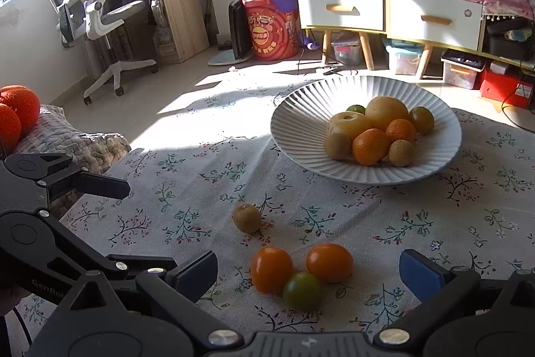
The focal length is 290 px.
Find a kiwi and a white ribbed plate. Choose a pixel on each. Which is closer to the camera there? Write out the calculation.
Kiwi: pixel (247, 218), depth ≈ 24.3 cm
White ribbed plate: pixel (294, 123), depth ≈ 32.2 cm
Depths: 24.3 < 32.2
Closer to the camera: kiwi
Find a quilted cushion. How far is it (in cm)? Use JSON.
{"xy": [73, 142], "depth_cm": 34.5}
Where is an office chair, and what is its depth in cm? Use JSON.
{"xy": [96, 10], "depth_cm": 100.7}
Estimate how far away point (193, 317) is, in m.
0.06
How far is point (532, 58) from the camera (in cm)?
78.0
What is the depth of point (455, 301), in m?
0.07
